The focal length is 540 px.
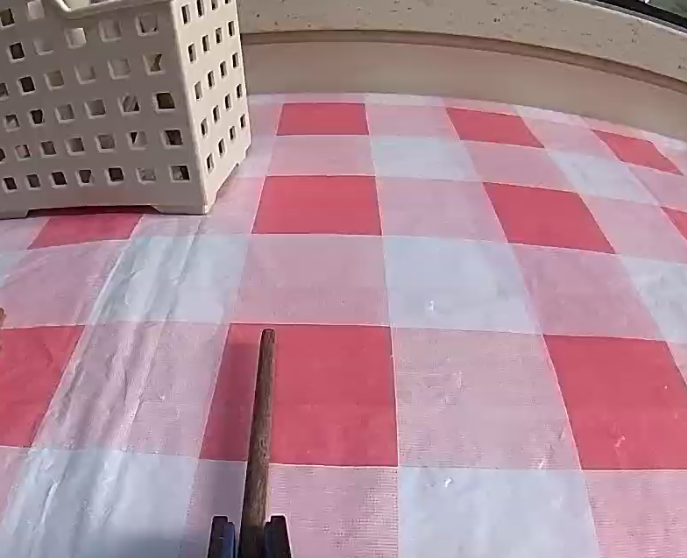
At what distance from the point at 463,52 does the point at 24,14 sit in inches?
11.14

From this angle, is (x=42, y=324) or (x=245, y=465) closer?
(x=245, y=465)

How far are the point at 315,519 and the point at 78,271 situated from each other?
0.155m

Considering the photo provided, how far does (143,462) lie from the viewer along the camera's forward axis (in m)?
0.141

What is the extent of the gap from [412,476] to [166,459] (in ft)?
0.230

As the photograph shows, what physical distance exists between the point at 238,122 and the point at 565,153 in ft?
0.659

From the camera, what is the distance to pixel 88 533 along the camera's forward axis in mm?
121

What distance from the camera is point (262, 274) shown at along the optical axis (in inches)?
8.34

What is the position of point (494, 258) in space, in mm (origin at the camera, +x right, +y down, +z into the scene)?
(64, -10, 225)

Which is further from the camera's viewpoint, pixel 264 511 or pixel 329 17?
pixel 329 17

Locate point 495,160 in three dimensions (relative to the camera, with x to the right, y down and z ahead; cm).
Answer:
(8.9, -7.1, 30.4)

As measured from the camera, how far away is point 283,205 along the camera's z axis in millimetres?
255

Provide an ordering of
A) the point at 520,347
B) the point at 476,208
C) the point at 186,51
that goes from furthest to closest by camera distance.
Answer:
the point at 476,208 > the point at 186,51 > the point at 520,347

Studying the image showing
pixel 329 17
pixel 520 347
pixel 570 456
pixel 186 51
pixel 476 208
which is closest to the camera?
pixel 570 456

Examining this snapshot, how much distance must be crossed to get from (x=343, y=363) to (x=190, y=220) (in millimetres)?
116

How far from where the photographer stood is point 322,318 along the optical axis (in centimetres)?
19.1

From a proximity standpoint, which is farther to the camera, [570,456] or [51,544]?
[570,456]

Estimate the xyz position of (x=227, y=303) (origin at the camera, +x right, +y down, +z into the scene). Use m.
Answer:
(-0.043, 0.009, 0.198)

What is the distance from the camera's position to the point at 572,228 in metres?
0.250

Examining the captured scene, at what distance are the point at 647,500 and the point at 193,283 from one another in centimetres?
17.9

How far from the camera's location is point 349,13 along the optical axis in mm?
337

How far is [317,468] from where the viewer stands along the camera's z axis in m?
0.142

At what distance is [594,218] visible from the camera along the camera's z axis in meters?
0.260
